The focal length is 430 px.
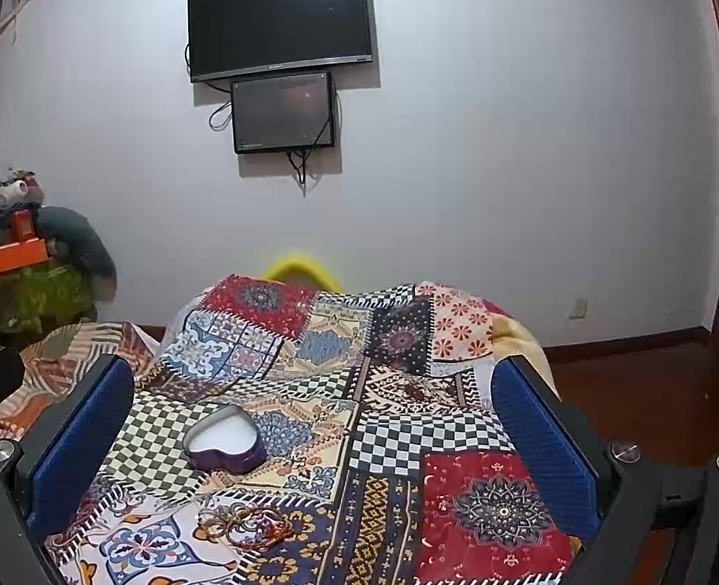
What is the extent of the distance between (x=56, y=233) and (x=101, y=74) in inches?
30.08

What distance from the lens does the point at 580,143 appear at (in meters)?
1.50

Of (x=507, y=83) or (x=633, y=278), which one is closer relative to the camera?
(x=507, y=83)

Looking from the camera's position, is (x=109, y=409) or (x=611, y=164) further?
(x=611, y=164)

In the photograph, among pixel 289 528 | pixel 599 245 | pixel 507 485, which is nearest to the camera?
pixel 289 528

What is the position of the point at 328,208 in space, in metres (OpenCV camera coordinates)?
(-0.121, -0.329, 1.655)

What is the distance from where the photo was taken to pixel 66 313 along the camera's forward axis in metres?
1.59

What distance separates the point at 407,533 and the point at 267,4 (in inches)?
66.21

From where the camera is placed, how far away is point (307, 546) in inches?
13.32

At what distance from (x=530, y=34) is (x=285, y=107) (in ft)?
3.40

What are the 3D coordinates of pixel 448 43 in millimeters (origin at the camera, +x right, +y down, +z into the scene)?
(368, -935, 1408)

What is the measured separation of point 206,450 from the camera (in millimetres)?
466

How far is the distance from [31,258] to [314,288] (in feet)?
3.97

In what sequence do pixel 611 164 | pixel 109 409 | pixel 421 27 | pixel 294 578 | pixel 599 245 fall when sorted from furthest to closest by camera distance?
1. pixel 599 245
2. pixel 611 164
3. pixel 421 27
4. pixel 294 578
5. pixel 109 409

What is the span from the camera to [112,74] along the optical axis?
1492 mm

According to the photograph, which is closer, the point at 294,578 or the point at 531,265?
the point at 294,578

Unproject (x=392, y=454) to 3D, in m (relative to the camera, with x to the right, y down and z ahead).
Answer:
(0.044, 0.200, 0.501)

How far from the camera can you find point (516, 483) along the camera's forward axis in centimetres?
44.3

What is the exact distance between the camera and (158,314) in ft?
6.09

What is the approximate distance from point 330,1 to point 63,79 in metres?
1.35

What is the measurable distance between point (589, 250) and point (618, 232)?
167 millimetres

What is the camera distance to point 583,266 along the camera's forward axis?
1.67 metres

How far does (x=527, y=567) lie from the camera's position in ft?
1.04
